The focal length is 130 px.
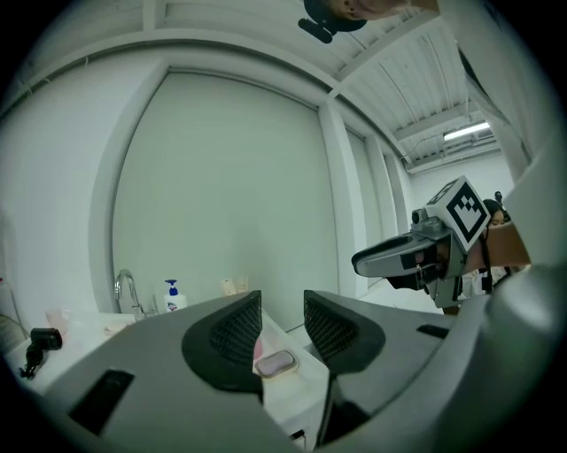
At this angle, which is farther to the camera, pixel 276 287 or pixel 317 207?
pixel 317 207

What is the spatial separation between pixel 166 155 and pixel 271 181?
0.689m

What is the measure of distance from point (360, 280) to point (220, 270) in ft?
3.700

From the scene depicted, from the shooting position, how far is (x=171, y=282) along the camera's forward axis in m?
0.392

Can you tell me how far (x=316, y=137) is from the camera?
1.224m

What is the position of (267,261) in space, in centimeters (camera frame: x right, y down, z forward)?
(-10.2, 22.7, 82.9)

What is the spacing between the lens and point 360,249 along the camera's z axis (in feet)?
3.542

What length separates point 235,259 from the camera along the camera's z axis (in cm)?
73.2

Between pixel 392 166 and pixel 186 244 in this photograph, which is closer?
pixel 186 244

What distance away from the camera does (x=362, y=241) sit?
1.113m

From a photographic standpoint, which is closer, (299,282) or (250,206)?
(250,206)

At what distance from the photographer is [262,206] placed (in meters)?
0.853

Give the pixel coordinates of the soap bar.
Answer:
[275, 363]

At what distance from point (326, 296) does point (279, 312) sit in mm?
925

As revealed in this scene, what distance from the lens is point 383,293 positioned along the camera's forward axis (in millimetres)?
1107

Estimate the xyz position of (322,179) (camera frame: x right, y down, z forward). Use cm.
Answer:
(36.8, -43.5, 117.8)

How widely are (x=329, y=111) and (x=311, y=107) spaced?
0.742 ft

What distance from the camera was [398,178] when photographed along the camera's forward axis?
2127 millimetres
